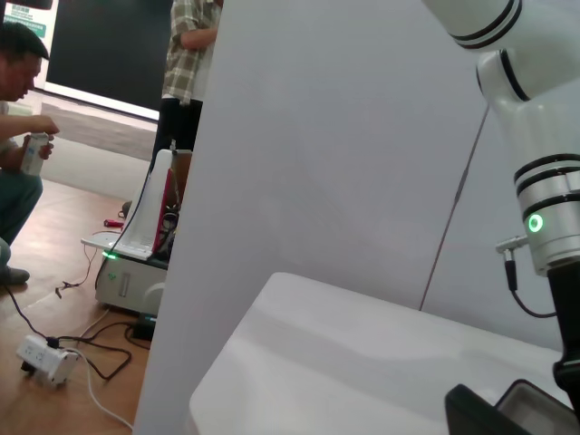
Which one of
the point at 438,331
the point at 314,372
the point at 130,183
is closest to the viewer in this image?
the point at 314,372

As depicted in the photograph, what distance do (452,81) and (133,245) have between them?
1.469 meters

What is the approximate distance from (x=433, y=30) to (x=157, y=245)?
1.419m

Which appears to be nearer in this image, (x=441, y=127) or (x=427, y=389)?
(x=427, y=389)

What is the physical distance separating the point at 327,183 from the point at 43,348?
3.431 ft

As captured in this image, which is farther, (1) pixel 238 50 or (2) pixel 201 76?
(2) pixel 201 76

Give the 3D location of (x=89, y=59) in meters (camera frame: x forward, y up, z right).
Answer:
(4.556, 1.320, -1.701)

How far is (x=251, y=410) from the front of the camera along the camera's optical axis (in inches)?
16.00

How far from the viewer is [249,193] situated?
766mm

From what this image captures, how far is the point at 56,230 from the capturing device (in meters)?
2.490

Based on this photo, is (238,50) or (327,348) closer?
(327,348)

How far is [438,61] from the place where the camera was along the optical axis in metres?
0.698

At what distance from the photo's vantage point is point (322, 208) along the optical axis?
2.469 feet

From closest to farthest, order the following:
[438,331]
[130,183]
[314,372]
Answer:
1. [314,372]
2. [438,331]
3. [130,183]

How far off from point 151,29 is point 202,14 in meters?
2.531

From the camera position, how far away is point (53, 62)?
181.13 inches

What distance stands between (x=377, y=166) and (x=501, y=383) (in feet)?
1.002

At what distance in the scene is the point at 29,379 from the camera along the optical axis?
143.0cm

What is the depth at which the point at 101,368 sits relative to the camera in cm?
156.3

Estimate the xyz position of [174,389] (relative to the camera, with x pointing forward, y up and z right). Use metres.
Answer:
(0.844, -0.259, -0.186)

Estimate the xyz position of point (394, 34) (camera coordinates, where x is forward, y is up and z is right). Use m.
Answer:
(0.701, 0.235, 0.125)

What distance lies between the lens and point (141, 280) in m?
1.860

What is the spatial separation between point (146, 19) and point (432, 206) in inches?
166.82
